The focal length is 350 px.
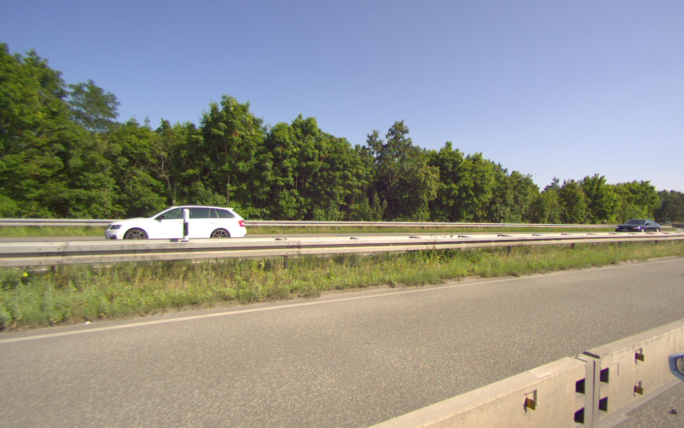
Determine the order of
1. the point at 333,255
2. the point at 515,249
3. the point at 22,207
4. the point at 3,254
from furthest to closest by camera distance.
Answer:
the point at 22,207
the point at 515,249
the point at 333,255
the point at 3,254

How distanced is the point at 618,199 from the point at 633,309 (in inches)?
2816

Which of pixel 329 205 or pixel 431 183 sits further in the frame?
pixel 431 183

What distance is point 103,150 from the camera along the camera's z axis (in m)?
23.6

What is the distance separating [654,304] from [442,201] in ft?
122

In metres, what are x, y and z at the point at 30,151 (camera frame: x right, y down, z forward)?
(-17.43, -3.34, 19.88)

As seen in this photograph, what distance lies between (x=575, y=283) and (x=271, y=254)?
7.06 m

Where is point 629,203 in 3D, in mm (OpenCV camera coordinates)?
(53763, -1921, 65536)

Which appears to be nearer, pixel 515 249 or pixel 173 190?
pixel 515 249

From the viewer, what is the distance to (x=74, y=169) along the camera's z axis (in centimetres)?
2426

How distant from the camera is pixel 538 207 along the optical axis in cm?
5010

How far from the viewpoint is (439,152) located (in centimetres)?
3457

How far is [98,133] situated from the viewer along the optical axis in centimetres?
2103

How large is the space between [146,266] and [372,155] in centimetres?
2743

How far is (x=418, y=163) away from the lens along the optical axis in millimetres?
32026

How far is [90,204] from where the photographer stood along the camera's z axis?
21.1 metres

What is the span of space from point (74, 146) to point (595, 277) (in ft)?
95.4

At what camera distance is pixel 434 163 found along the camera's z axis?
34988mm

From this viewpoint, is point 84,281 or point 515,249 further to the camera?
point 515,249

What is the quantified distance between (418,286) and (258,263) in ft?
10.7

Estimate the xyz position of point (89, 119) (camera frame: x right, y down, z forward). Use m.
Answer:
(-17.33, -6.22, 24.31)

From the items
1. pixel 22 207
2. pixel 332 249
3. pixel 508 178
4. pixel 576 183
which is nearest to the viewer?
pixel 332 249

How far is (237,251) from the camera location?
6.89 meters
